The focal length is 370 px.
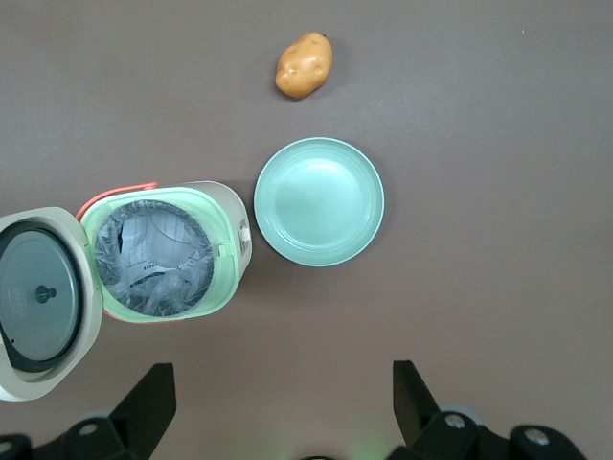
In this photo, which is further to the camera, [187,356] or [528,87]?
[187,356]

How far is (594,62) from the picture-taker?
543 millimetres

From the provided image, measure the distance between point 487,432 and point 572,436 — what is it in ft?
2.584

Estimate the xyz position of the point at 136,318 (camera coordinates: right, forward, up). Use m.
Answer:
(-0.208, 0.438, -0.105)

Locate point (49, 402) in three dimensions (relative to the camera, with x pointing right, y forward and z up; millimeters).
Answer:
(-484, 677, -319)

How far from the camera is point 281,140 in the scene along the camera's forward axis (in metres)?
0.573

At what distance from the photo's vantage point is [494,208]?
59.0cm

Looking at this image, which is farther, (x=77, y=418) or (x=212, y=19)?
(x=77, y=418)

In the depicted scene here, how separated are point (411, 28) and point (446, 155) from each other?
0.195 m

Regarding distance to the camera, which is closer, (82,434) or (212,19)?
(82,434)

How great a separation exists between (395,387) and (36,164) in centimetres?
67.3

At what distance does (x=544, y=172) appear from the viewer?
1.892 feet

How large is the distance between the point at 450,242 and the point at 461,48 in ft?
0.972

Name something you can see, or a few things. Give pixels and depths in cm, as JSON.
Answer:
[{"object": "trash bin", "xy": [154, 260], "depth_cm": 42.6}]

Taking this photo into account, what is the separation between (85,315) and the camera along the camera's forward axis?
0.391 m

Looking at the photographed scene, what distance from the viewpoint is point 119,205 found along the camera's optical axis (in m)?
0.414

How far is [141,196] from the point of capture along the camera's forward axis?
1.364ft

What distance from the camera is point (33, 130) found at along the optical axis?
576mm
